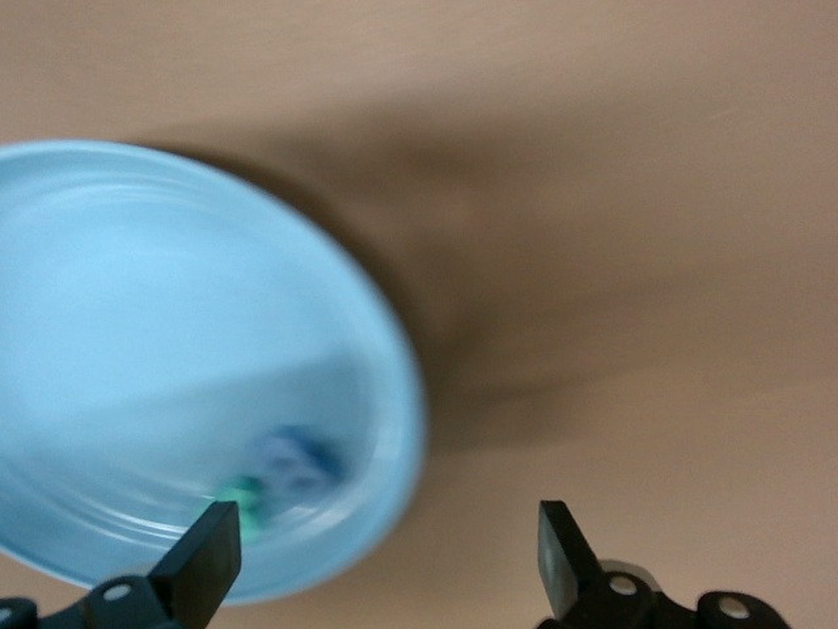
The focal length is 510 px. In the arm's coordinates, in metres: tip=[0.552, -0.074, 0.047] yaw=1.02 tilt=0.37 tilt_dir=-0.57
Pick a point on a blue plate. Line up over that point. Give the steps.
Blue plate: pixel (132, 329)
Where the gripper would land: (396, 447)
Error right in the image ≈ -0.096 m
Error up in the image ≈ 0.044 m
Image right, in the arm's axes = (cos(yaw), sin(yaw)) = (cos(1.02), sin(1.02)) = (0.523, 0.852)
Image up, in the arm's axes = (-sin(yaw), cos(yaw)) = (-0.852, 0.523)
Move = error right * image right + error up * image up = -0.096 * (0.523, 0.852) + 0.044 * (-0.852, 0.523) = (-0.088, -0.059) m
Target = tip + move = (0.552, -0.074) + (-0.088, -0.059) = (0.464, -0.133) m
Length of the move = sqrt((-0.088)^2 + (-0.059)^2) = 0.106 m
Lined up before moving (within 0.02 m)? 0.106 >= 0.02, so no
